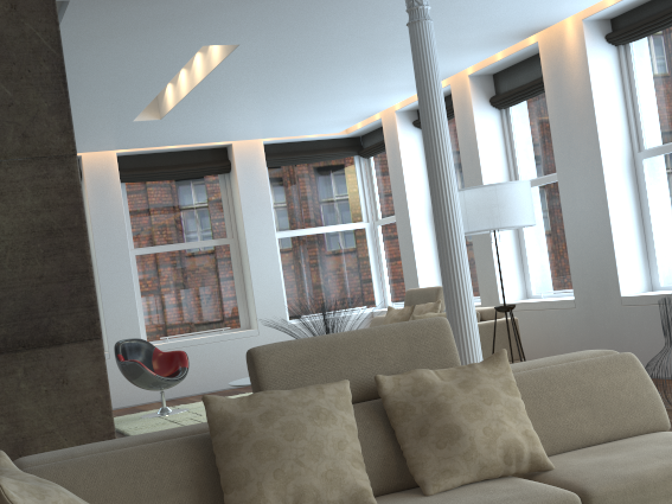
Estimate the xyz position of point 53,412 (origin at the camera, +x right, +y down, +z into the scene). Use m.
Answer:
(-1.49, 0.85, 5.66)

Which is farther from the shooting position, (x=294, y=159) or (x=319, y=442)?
(x=294, y=159)

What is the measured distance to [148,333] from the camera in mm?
12975

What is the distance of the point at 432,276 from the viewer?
12312 mm

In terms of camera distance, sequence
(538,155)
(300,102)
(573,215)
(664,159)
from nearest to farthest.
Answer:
(664,159)
(573,215)
(538,155)
(300,102)

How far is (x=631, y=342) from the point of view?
8542mm

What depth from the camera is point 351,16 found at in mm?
7559

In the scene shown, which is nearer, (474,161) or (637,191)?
(637,191)

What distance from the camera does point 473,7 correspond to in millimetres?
7766

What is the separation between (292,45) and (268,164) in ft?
17.6

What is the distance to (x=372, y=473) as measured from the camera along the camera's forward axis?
3.56 meters

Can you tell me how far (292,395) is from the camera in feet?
11.6

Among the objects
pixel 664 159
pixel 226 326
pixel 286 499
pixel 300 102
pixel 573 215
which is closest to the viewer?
pixel 286 499

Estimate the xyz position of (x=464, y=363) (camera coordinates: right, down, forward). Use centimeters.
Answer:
(76, 66, 621)

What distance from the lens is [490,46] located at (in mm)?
9264

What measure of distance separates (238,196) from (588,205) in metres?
5.47

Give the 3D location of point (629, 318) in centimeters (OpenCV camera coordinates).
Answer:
(242, 55, 852)

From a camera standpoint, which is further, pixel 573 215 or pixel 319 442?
pixel 573 215

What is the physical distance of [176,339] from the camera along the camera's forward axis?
515 inches

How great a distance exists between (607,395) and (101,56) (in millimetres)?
5141

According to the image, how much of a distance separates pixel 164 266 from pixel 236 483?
9976 millimetres

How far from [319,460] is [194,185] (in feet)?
33.6

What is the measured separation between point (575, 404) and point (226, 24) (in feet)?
14.4
